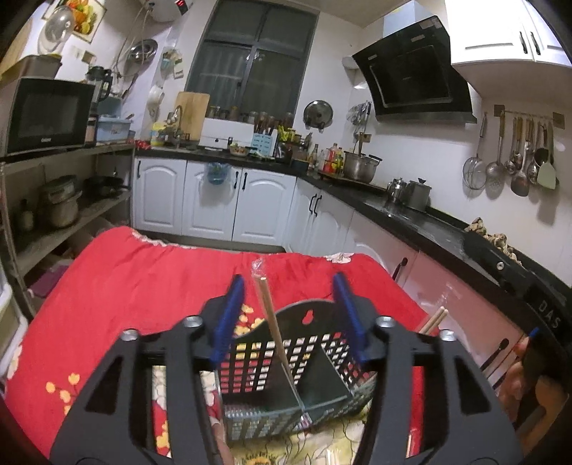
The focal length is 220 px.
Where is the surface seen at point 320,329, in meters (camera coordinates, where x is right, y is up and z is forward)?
(0.035, -0.102, 0.202)

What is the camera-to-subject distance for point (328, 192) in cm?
111.6

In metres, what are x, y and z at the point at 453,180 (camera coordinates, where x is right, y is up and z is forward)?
(0.890, 0.252, 0.900)

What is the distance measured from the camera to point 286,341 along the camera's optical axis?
0.632 feet

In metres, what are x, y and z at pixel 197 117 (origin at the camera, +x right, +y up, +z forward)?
(-0.819, 1.024, 1.752)

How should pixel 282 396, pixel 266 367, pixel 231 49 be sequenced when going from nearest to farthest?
pixel 282 396 → pixel 266 367 → pixel 231 49

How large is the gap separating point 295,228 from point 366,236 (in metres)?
0.819

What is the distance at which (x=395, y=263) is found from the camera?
62.4cm

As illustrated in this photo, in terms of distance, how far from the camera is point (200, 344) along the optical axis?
6.8 centimetres

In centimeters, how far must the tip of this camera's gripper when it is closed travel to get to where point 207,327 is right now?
6.2

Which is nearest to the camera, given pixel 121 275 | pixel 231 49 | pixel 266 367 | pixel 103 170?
pixel 266 367

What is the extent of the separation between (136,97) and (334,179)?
68.71 inches

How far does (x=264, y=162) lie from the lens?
1.632 meters

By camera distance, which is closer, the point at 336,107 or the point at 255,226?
the point at 255,226

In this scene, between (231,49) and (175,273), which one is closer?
(175,273)

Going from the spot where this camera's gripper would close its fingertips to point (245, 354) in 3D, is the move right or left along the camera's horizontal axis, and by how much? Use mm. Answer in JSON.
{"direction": "left", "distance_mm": 38}

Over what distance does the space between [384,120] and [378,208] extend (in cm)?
109.9

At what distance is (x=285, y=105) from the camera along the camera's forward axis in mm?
2001

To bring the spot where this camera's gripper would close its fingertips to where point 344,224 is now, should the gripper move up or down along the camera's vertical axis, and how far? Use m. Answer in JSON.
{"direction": "up", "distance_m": 0.047}

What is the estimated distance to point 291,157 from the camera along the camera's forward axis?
6.379 feet

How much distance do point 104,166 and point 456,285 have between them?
6.700ft

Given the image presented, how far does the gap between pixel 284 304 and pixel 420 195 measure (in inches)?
39.70

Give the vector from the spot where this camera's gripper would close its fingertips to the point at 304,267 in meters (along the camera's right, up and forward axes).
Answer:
(0.047, -0.065, 0.425)

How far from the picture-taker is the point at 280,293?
0.436 m

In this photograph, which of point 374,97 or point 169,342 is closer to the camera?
point 169,342

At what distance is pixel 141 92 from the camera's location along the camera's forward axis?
129.3 centimetres

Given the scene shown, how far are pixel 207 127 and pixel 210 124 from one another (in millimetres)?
36
